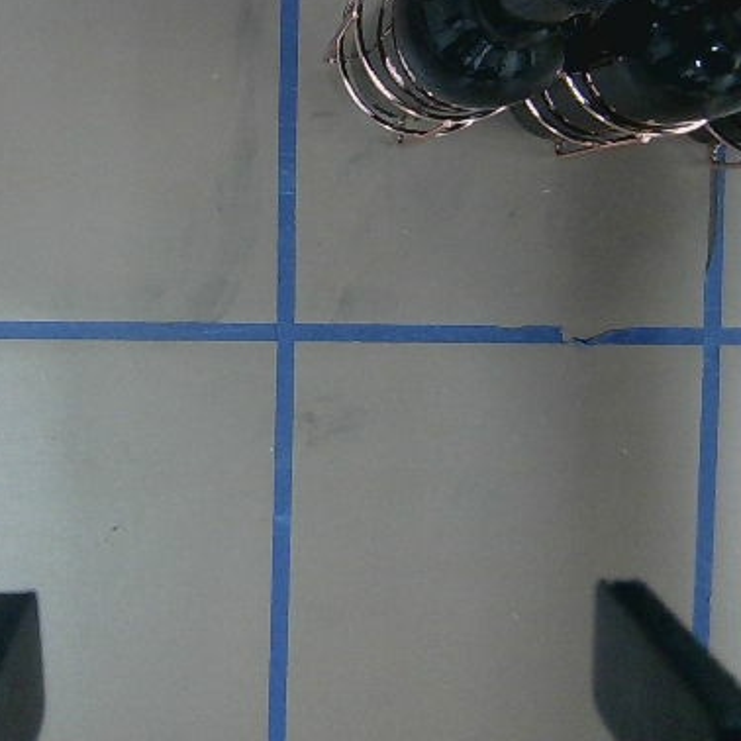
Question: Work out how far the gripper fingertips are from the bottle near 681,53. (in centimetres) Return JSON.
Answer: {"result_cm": 26.5}

